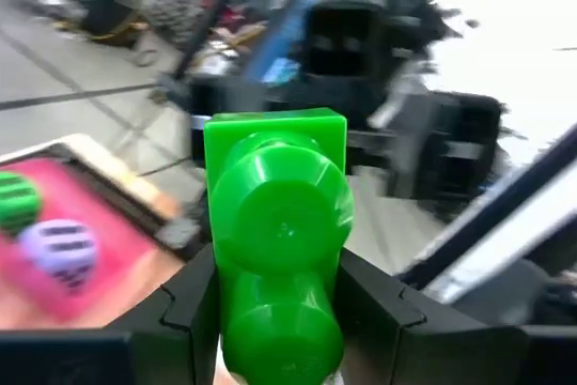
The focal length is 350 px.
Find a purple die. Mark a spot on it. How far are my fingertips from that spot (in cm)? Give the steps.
Where the fingertips would meet: pixel (273, 256), depth ≈ 11.0 cm
Purple die: pixel (59, 241), depth ≈ 47.2 cm
Ahead = object depth - fingertip depth = 47.2 - 11.0 = 36.2 cm
Right of the fingertips ≈ -26.0 cm
Down from the fingertips ≈ 4.3 cm
Distance = √(ahead² + right² + down²) = √(36.2² + (-26.0)² + 4.3²) = 44.8 cm
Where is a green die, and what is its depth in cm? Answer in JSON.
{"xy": [1, 194], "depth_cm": 47.5}
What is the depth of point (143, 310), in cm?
6.5
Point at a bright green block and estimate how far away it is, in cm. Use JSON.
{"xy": [279, 193], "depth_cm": 6.7}
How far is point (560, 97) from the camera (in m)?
3.224
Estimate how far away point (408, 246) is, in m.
4.764
